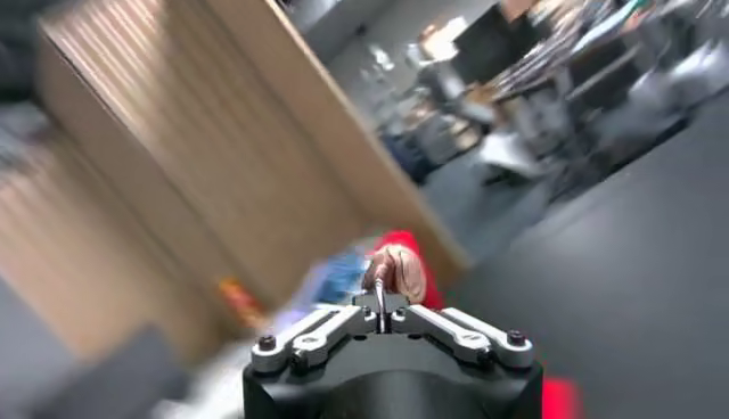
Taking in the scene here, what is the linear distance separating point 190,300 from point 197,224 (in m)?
0.384

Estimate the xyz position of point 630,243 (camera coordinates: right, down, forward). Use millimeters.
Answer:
(312, 38, 436)

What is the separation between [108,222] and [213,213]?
46.9cm

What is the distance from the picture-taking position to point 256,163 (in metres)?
1.413

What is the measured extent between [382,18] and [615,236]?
7205 mm

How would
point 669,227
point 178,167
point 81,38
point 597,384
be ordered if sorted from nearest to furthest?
point 597,384 < point 669,227 < point 81,38 < point 178,167

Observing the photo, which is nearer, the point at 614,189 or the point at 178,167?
the point at 614,189

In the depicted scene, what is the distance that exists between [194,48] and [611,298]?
4.681 ft

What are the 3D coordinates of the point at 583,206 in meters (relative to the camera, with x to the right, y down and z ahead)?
(0.335, -0.006, 0.569)

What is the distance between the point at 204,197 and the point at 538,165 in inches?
100.93

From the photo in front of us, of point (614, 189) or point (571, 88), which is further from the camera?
point (571, 88)

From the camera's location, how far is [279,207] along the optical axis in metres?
1.439

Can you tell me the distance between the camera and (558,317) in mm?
416

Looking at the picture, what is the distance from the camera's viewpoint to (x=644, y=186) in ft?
1.660

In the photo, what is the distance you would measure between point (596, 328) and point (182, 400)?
4.040 feet

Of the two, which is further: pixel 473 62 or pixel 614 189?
pixel 473 62

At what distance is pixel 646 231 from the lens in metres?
0.430

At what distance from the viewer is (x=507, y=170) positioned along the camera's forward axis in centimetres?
369.3

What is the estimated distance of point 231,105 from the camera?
53.32 inches

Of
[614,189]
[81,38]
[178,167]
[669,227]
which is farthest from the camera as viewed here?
[178,167]

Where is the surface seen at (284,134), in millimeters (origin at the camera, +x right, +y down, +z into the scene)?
(-303, -284, 1403)

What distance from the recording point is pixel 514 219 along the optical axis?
9.148ft

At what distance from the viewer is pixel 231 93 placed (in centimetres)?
135.2
